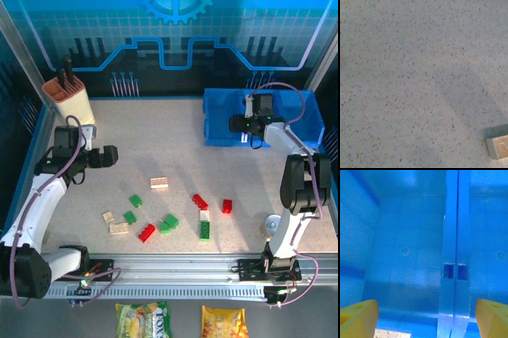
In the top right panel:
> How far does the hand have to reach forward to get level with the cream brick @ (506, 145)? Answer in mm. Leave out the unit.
145
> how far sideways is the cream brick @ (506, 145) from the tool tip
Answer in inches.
right 5.0
